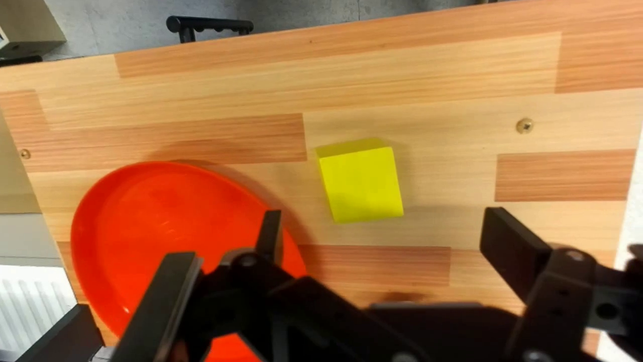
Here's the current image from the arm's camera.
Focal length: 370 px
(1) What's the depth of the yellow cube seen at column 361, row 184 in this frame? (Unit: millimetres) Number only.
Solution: 199
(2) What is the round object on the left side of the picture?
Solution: A red-orange plate or shallow bowl.
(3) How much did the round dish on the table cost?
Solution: I can't tell what it cost from the photo.
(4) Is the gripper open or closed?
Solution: The gripper is open, with a wide gap between its fingers.
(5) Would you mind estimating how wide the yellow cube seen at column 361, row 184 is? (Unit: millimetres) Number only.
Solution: 40
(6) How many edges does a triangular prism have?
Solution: A triangular prism has nine edges.
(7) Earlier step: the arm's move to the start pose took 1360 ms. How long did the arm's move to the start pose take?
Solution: The move to the start pose took 1360 ms.
